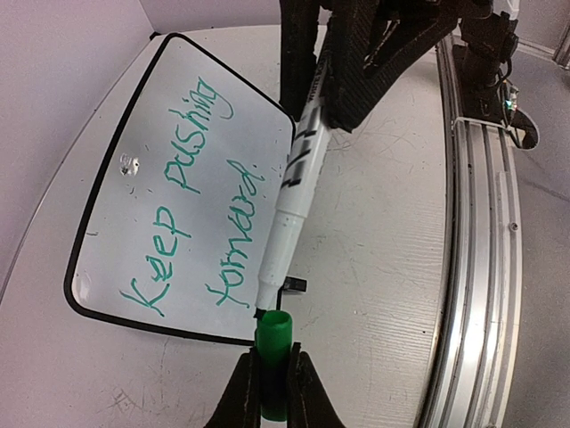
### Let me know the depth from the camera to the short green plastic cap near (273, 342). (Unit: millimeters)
84 millimeters

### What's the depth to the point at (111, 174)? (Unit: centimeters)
21.2 centimeters

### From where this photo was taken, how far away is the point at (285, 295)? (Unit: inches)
13.2 inches

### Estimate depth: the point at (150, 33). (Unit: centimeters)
71.5 centimeters

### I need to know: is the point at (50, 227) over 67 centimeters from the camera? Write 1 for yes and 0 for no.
0

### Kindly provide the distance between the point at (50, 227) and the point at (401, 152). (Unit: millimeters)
611 millimeters

